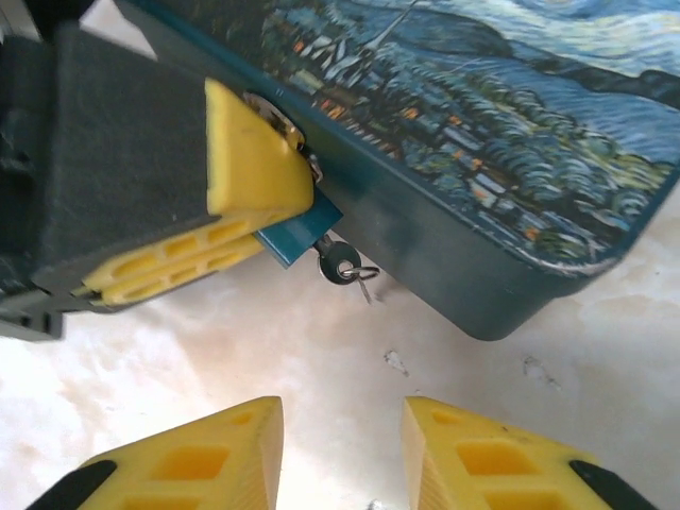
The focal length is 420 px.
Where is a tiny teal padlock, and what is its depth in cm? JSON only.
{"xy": [303, 236], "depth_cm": 12.2}
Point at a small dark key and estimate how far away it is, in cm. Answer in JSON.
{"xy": [338, 262], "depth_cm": 12.8}
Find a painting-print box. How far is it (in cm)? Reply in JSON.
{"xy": [499, 138], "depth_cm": 8.5}
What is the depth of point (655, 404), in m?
0.144
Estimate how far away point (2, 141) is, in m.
0.088
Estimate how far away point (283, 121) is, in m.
0.107
